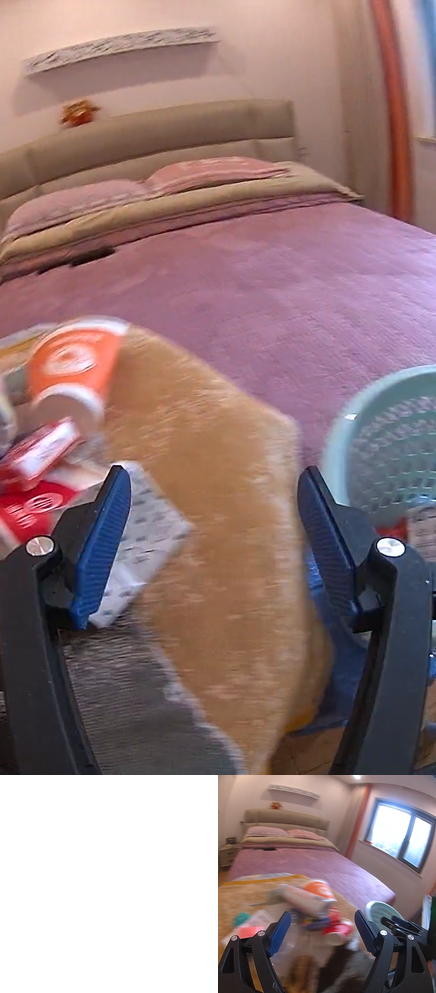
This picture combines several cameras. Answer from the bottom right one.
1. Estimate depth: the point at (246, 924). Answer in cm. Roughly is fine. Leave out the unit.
15
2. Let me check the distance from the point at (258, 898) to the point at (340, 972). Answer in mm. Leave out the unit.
294
